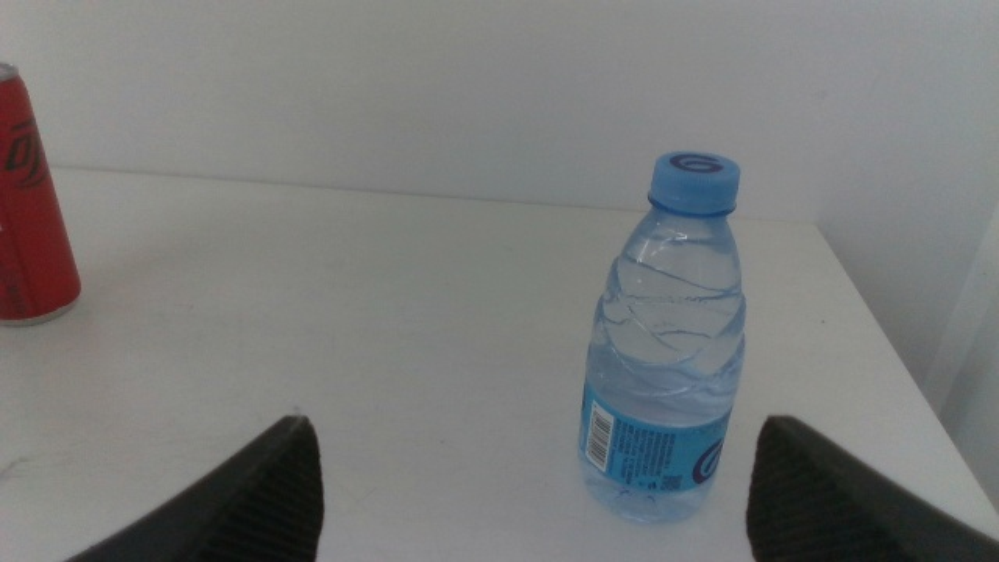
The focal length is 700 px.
The red can at 39,278 — how far ahead of the fingertips along the approach axis? 297 millimeters
After going 200 millimeters forward, am I still short of the bottle at 667,344? Yes or no? no
In which lateral direction, left or right, does the bottle at 667,344 sit relative to the gripper? right
How big is the sideways gap from the hand to the red can at 39,278, and which way? left: 283 millimeters
